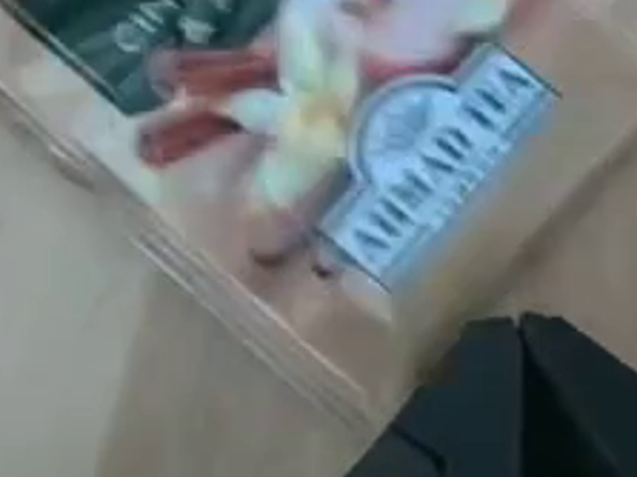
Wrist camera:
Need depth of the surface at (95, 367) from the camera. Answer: Somewhere near 12.2 centimeters.
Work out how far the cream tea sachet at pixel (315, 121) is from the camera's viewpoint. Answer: 12.3 centimeters or so.
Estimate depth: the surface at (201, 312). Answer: It's 12.2 centimeters away.
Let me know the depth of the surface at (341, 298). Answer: Close to 12.0 centimeters.
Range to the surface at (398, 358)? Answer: It's roughly 11.8 centimeters from the lens.
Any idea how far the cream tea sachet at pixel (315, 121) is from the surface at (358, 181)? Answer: ~1.0 centimeters
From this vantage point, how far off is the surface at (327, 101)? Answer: It's 12.3 centimeters away.
